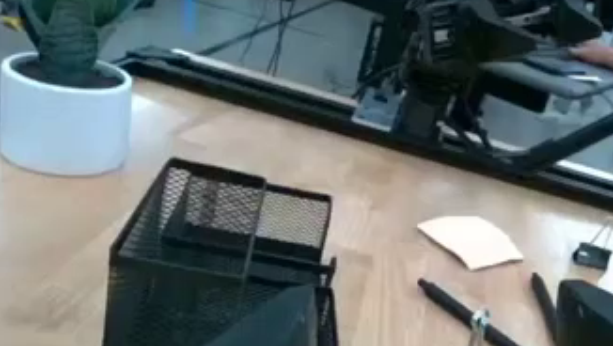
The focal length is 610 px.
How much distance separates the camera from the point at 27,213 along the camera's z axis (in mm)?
446

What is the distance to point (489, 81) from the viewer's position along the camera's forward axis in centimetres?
115.6

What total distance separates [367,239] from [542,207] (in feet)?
0.883

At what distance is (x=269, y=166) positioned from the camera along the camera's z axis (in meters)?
0.615

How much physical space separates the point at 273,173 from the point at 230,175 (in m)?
0.268

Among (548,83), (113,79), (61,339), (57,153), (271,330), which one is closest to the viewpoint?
(271,330)

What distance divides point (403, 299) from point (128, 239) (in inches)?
9.38

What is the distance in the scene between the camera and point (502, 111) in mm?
1153

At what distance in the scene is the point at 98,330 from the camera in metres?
0.348

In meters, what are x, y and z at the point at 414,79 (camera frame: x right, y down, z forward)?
(0.133, -0.113, 0.735)

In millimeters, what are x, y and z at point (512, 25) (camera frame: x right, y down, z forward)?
(181, -129, 521)

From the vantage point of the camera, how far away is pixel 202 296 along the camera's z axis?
0.253m

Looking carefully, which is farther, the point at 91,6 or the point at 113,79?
the point at 113,79

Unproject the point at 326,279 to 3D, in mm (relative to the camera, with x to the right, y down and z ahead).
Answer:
(13, 65, 368)

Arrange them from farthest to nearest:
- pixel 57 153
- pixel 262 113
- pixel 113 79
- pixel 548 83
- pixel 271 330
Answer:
pixel 548 83 > pixel 262 113 > pixel 113 79 > pixel 57 153 > pixel 271 330

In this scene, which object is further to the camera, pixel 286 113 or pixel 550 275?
pixel 286 113

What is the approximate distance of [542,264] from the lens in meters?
0.542

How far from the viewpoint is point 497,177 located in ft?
2.405

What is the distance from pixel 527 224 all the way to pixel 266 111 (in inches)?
13.54

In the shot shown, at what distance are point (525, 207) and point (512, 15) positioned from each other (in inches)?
8.52

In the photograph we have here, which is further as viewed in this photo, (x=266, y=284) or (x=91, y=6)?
(x=91, y=6)

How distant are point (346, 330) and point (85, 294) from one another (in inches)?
6.33

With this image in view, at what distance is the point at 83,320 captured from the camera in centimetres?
35.2
